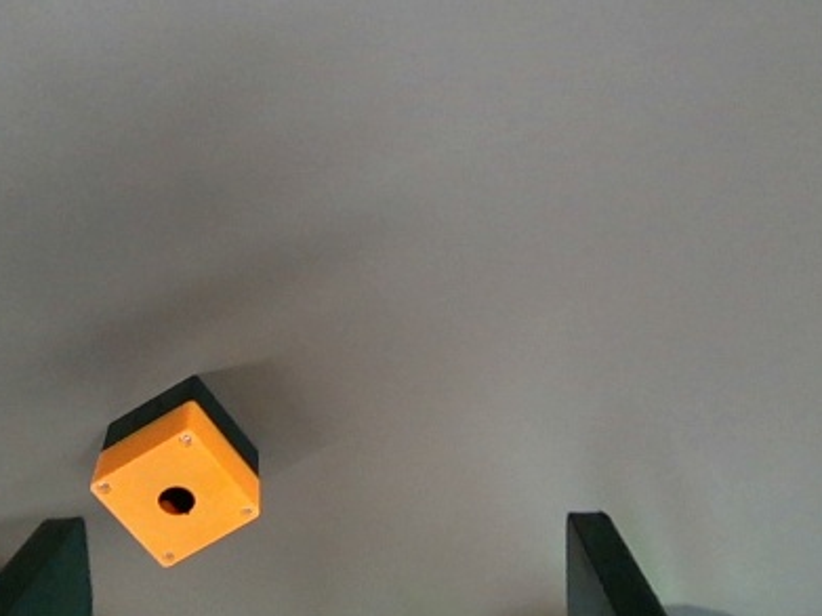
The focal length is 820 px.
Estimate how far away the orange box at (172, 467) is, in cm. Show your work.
Actual size ≈ 9.6 cm
Opposite edges: (137, 408), (216, 540)
Size in the image = sqrt((216 - 137)^2 + (540 - 408)^2) = 154 px
Distance = focal length * actual size / size in the image = 820 * 9.6 / 154 = 51.1 cm
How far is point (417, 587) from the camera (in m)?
0.617
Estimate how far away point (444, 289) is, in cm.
52.8
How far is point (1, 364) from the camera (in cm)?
50.6
